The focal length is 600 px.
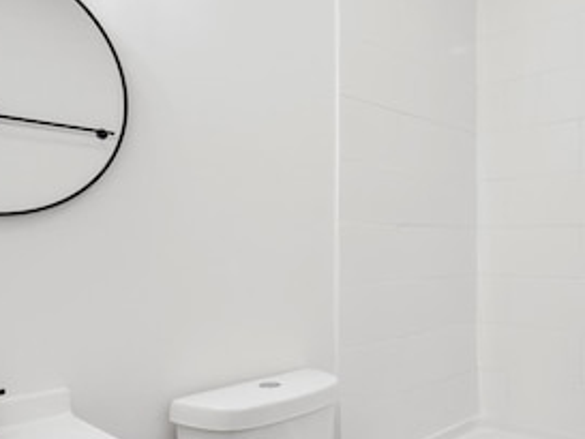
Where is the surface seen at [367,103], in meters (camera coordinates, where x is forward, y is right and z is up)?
(2.10, 0.27, 0.40)

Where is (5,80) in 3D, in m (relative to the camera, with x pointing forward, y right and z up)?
(1.39, -0.59, 0.29)

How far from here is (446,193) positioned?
7.80ft

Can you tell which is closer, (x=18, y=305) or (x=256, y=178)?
(x=18, y=305)

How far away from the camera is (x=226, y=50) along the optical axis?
1759mm

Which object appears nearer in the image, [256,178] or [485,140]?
[256,178]

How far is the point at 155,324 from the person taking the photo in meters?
1.57

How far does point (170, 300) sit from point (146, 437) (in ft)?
1.11

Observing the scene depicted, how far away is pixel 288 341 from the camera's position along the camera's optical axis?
184 cm

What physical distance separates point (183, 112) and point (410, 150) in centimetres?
93

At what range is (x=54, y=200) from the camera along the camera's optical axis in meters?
1.43

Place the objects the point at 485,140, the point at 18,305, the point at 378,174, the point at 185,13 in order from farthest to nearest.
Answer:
the point at 485,140 > the point at 378,174 > the point at 185,13 > the point at 18,305

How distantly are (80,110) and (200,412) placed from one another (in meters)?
0.76

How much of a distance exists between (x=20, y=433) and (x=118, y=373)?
0.83 feet

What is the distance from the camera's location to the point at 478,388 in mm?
2480

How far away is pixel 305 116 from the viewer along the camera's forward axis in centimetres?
194

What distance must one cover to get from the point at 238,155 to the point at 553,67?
1350 millimetres

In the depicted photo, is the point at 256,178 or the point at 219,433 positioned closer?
the point at 219,433

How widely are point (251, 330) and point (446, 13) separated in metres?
1.52

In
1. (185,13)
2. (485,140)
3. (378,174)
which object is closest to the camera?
(185,13)

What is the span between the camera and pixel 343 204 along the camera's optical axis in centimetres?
201

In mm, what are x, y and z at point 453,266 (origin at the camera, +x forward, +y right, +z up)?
(2391, 663, -194)

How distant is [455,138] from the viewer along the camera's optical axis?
2429 mm
